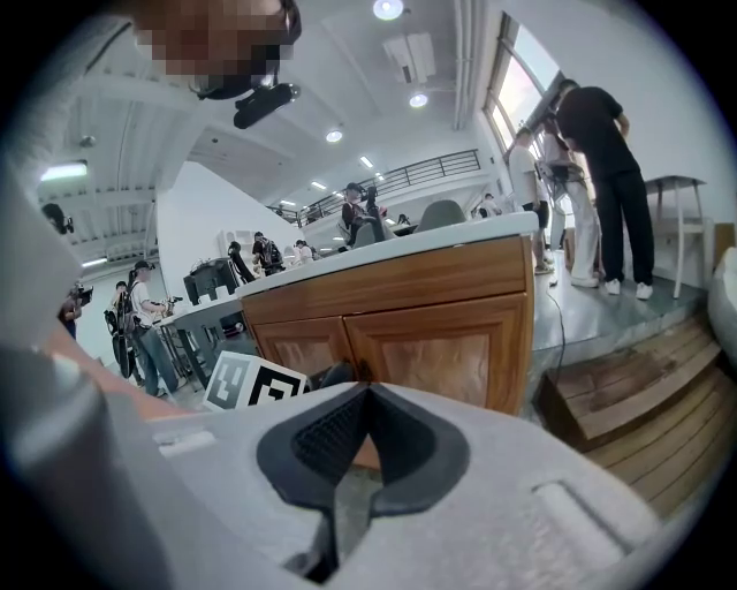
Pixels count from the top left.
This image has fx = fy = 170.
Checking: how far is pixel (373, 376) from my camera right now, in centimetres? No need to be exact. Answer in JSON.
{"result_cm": 30}
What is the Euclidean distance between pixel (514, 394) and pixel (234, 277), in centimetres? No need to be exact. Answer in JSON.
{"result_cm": 284}
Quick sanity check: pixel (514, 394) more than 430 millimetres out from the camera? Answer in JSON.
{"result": false}
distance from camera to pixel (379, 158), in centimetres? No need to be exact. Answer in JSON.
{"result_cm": 504}
